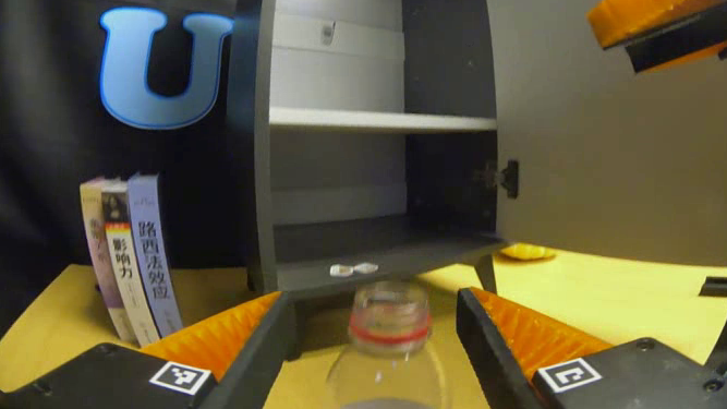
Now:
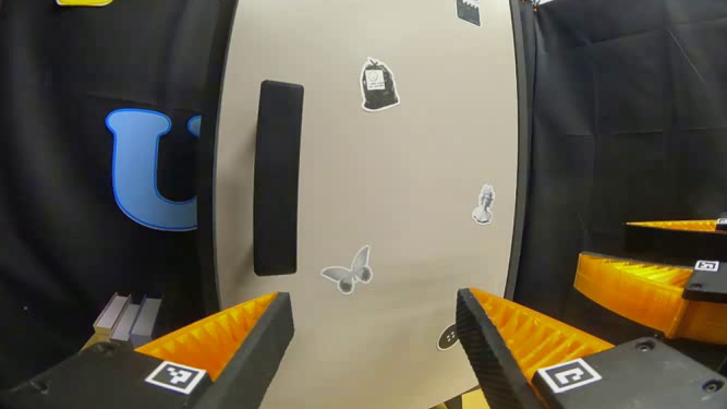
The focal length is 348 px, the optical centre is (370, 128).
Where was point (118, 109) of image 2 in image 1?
[114, 8]
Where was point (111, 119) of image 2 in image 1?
[106, 17]
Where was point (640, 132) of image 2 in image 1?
hidden
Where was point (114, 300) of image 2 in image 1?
[103, 180]
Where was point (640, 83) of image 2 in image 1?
hidden
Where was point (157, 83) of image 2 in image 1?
out of view
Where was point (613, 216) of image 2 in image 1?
hidden
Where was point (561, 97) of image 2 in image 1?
hidden
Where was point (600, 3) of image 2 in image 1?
out of view
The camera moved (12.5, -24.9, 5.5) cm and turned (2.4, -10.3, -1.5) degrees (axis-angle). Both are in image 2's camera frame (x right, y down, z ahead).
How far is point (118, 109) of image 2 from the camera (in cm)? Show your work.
Match in image 1: (114, 8)
Lens distortion: too large to triangulate
Depth ≈ 66.3 cm
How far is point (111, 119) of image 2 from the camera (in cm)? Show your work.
Match in image 1: (106, 17)
Lens distortion: too large to triangulate
Depth ≈ 65.3 cm
